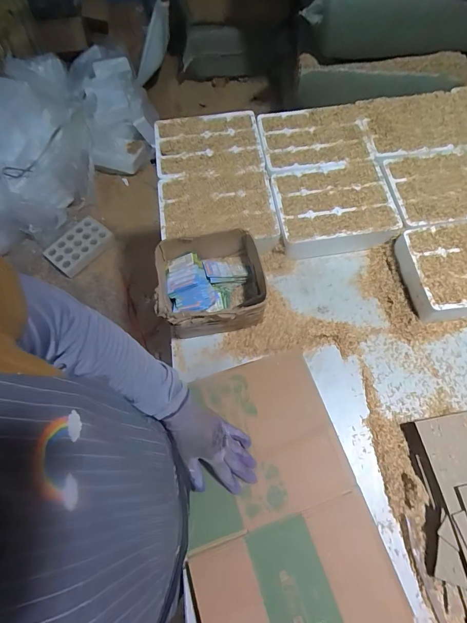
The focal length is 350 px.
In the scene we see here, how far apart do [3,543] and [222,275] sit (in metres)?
0.517

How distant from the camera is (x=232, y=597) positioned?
50.4cm

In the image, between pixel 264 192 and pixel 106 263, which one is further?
pixel 106 263

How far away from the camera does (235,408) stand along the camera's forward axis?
0.608m

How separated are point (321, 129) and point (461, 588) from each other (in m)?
0.892

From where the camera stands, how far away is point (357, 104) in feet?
2.740

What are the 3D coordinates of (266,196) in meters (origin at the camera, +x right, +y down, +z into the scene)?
(0.070, -0.242, 0.736)

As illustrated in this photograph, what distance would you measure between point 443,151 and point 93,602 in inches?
37.99

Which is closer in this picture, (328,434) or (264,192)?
(328,434)

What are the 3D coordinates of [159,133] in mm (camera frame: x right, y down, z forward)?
(-176, -425, 832)

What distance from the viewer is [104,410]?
1.050 feet

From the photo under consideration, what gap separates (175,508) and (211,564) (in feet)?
0.528

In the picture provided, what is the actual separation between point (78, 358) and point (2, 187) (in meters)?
1.610

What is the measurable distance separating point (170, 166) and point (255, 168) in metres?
0.193

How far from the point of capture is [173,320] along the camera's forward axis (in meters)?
0.584

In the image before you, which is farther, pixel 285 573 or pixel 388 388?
pixel 388 388

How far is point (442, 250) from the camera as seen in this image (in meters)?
0.681

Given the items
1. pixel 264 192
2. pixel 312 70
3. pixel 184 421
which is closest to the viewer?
pixel 184 421

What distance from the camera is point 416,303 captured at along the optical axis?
0.664m

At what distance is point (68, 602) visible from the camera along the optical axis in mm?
221

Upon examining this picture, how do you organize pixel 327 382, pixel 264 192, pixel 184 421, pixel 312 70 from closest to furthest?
pixel 184 421, pixel 327 382, pixel 264 192, pixel 312 70

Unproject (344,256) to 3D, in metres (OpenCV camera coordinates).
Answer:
(0.242, -0.120, 0.764)

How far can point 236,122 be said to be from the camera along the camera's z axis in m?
0.842
